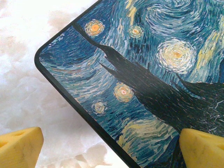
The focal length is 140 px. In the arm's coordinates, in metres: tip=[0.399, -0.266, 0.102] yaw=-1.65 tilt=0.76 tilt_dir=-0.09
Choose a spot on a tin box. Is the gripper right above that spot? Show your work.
Tin box: at (140, 70)
Going straight down, the gripper lands at: (110, 135)
Offset right in the image ≈ 0.024 m
Offset up in the image ≈ 0.050 m
Image right, in the arm's axes = (cos(yaw), sin(yaw)) = (cos(-1.65), sin(-1.65)) = (-0.079, -0.997)
Image up, in the arm's axes = (-sin(yaw), cos(yaw)) = (0.997, -0.079)
Move = offset right · image right + offset up · image up = 0.024 · (-0.079, -0.997) + 0.050 · (0.997, -0.079) = (0.048, -0.028) m
Target = tip + move = (0.399, -0.266) + (0.048, -0.028) = (0.447, -0.294) m
Distance to move = √(0.048² + (-0.028)²) = 0.056 m
Lined up (within 0.02 m)? 0.056 ≥ 0.02, so no
